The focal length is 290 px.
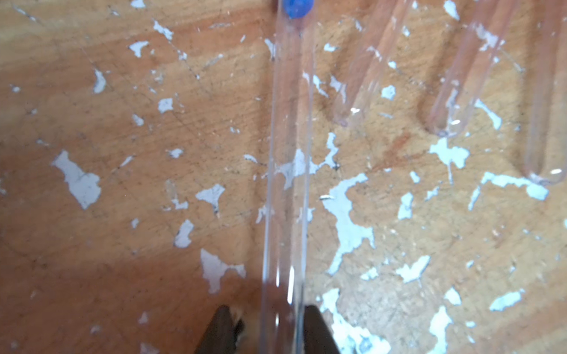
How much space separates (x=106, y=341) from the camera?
0.291ft

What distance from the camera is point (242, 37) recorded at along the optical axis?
0.10 meters

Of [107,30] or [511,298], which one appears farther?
[511,298]

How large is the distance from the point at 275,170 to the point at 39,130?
0.258 feet

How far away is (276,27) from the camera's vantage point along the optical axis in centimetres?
10.8

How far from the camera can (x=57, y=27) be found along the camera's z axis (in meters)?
0.09

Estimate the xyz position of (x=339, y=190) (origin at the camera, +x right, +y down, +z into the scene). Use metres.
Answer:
(0.020, 0.004, 0.108)

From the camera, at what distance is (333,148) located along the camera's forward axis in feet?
0.36

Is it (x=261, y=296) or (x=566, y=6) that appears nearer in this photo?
(x=261, y=296)

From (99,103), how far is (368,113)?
0.10 m

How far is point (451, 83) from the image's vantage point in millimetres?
121

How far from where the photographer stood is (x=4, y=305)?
3.29 inches

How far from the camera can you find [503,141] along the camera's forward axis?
0.408 ft

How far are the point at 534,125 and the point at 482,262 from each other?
0.06 m

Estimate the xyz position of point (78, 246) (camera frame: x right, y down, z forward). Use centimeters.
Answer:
(-6.5, 2.1, 8.9)

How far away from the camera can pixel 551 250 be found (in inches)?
4.92

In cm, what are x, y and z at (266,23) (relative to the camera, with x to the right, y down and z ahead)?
(-0.7, -5.6, 10.7)

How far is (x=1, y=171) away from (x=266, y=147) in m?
0.09

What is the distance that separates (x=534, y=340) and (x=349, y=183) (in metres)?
0.09

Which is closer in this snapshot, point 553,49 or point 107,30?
point 107,30

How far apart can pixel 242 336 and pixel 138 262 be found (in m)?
0.04
